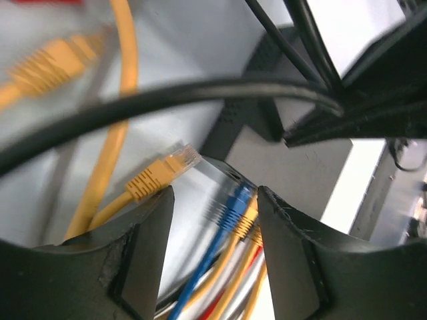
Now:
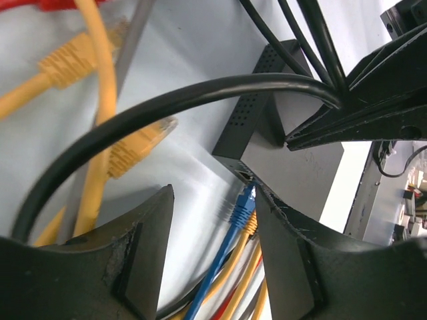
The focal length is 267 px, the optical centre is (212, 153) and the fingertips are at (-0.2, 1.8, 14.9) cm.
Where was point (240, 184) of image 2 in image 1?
[231, 183]
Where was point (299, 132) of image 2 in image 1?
[295, 127]
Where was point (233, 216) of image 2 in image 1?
[221, 218]
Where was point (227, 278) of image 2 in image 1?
[217, 279]
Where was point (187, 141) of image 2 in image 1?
[170, 137]
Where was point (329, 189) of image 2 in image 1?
[334, 186]
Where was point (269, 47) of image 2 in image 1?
[266, 35]
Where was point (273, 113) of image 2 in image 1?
[269, 105]
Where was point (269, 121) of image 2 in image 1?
[264, 114]
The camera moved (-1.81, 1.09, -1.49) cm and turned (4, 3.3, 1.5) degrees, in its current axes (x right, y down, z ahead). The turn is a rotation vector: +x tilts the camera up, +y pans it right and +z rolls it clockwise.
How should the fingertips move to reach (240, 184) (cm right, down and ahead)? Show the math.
Match in image 1: (231, 183)
Lens distortion: small
With the camera's turn undone = (231, 183) rotated by (-4, -3.3, -1.5) degrees = (217, 202)
Parallax in x = 217 − 240 = -23 px
Pixels from centre = 217 − 212 = 5 px
Depth = (focal length × move right − pixels from centre × move ahead) / parallax = (267 × (-1.81) − 5 × (-1.49)) / (-23) = (-483.27 − (-7.45)) / (-23) = -475.82 / (-23) = 20.7 cm
Right of the camera = (x − centre x) × depth / focal length = (240 − 212) × 20.7 / 267 = 2.2 cm
Down from the camera = (y − centre y) × depth / focal length = (184 − 153) × 20.7 / 267 = 2.4 cm
From the fingertips = (right, down, depth) − fingertips = (2.2, 2.4, 20.7) − (-0.2, 1.8, 14.9) = (2.4, 0.6, 5.8) cm
Is that point where the fingertips would close? no
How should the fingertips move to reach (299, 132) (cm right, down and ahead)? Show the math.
Match in image 1: (295, 127)
Lens distortion: small
With the camera's turn undone = (295, 127) rotated by (-4, -3.3, -1.5) degrees = (278, 144)
Parallax in x = 278 − 299 = -21 px
Pixels from centre = 278 − 212 = 66 px
Depth = (focal length × move right − pixels from centre × move ahead) / parallax = (267 × (-1.81) − 66 × (-1.49)) / (-21) = (-483.27 − (-98.34)) / (-21) = -384.93 / (-21) = 18.3 cm
Right of the camera = (x − centre x) × depth / focal length = (299 − 212) × 18.3 / 267 = 6.0 cm
Down from the camera = (y − centre y) × depth / focal length = (132 − 153) × 18.3 / 267 = -1.4 cm
From the fingertips = (right, down, depth) − fingertips = (6.0, -1.4, 18.3) − (-0.2, 1.8, 14.9) = (6.2, -3.2, 3.4) cm
Is that point where the fingertips would close? no
